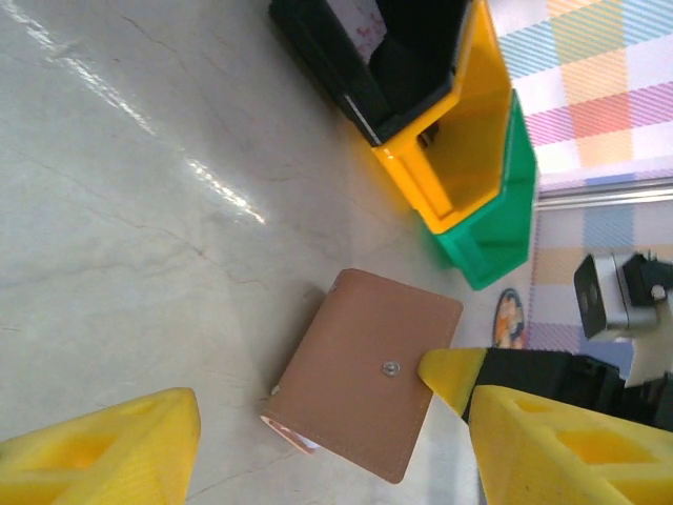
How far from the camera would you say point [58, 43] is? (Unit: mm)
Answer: 167 mm
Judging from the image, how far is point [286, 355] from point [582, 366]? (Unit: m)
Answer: 0.164 m
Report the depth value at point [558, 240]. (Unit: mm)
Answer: 900 mm
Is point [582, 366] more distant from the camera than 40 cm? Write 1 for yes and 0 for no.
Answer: 0
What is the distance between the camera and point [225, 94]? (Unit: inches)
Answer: 9.2 in
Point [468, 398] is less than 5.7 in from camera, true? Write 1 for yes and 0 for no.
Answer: 0
